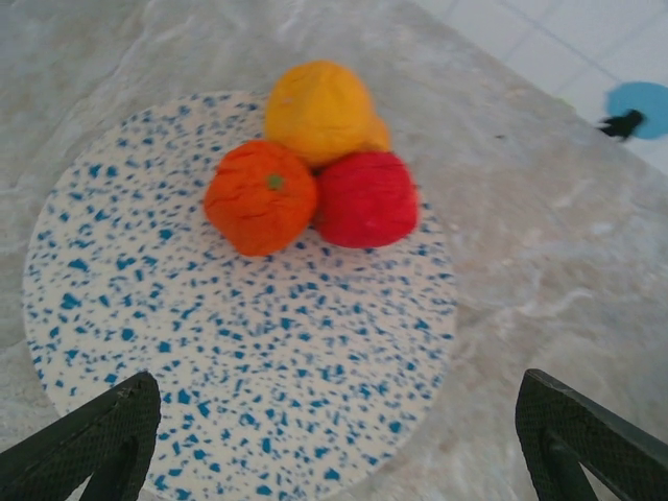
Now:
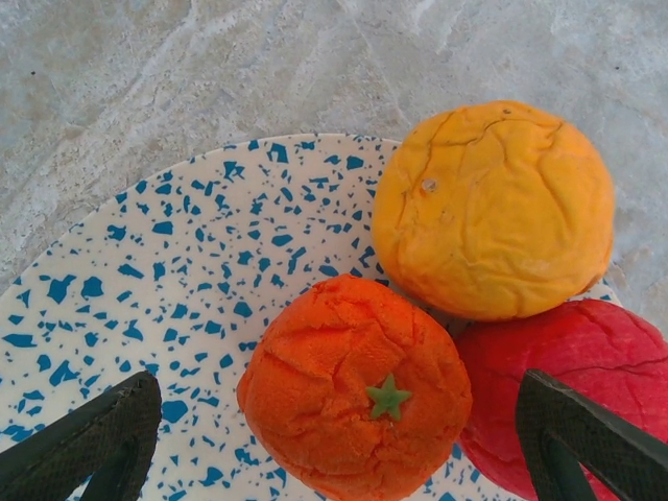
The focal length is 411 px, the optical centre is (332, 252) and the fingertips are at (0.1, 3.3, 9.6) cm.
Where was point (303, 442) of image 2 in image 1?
[237, 200]
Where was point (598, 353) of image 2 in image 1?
[369, 161]
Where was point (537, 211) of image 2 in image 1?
[331, 99]
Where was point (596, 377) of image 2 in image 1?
[368, 170]
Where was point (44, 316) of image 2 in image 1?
[88, 185]
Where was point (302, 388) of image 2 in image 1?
[234, 177]
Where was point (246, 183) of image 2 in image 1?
[193, 117]
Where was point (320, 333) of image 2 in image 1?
[240, 156]
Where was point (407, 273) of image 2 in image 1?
[282, 141]
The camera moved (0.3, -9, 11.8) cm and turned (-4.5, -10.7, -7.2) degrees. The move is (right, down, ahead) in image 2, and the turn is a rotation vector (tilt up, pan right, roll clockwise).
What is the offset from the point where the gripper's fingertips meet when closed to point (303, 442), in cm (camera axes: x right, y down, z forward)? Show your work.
Match in image 1: (237, 200)
Lens distortion: small
Without the rotation = (237, 200) rotated by (4.5, 10.7, 7.2) degrees = (324, 162)
Disparity in y = 162 - 442 = -280 px
Pixels from centre = 162 - 252 = -90 px
Depth = (focal length * move down - pixels from centre * move ahead) / disparity = (411 * (-9) - (-90) * 11.8) / (-280) = (-3699 - (-1062)) / (-280) = -2637 / (-280) = 9.4 cm
Right of the camera = (x - centre x) * depth / focal length = (303 - 332) * 9.4 / 411 = -0.7 cm
Down from the camera = (y - centre y) * depth / focal length = (442 - 252) * 9.4 / 411 = 4.3 cm
From the fingertips = (right, down, depth) - fingertips = (-0.7, 4.3, 9.4) - (0.1, 3.3, 9.6) = (-0.8, 1.0, -0.2) cm
Would the fingertips close on that exact spot? yes
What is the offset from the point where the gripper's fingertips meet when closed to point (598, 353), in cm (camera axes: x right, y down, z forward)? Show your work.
Match in image 1: (369, 161)
Lens distortion: small
Without the rotation = (369, 161) rotated by (4.5, 10.7, 7.2) degrees = (464, 133)
Disparity in y = 133 - 353 = -220 px
Pixels from centre = 133 - 252 = -119 px
Depth = (focal length * move down - pixels from centre * move ahead) / disparity = (411 * (-9) - (-119) * 11.8) / (-220) = (-3699 - (-1404.2)) / (-220) = -2294.8 / (-220) = 10.4 cm
Right of the camera = (x - centre x) * depth / focal length = (598 - 332) * 10.4 / 411 = 6.7 cm
Down from the camera = (y - centre y) * depth / focal length = (353 - 252) * 10.4 / 411 = 2.6 cm
From the fingertips = (right, down, depth) - fingertips = (6.7, 2.6, 10.4) - (0.1, 3.3, 9.6) = (6.6, -0.7, 0.8) cm
Would the fingertips close on that exact spot? no
